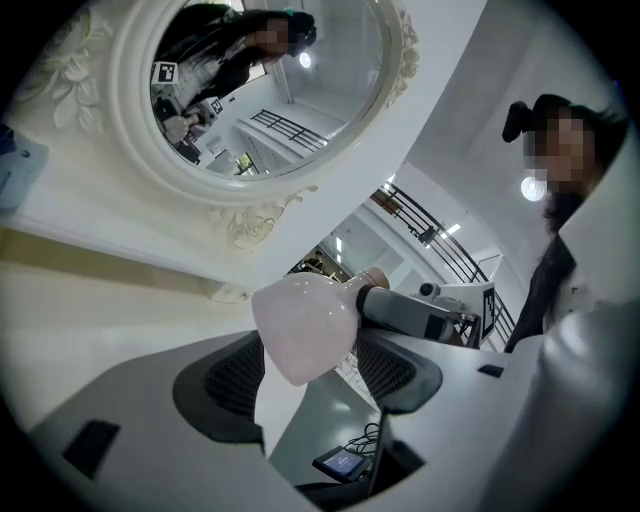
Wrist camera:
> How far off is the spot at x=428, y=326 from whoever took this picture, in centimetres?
9.7 cm
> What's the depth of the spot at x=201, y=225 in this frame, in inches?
10.7 in
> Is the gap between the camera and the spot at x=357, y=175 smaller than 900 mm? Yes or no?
Yes
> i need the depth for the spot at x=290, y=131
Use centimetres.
392.1 cm
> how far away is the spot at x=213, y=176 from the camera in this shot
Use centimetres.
23.5 cm
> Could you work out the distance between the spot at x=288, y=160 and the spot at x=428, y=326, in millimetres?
4525 mm
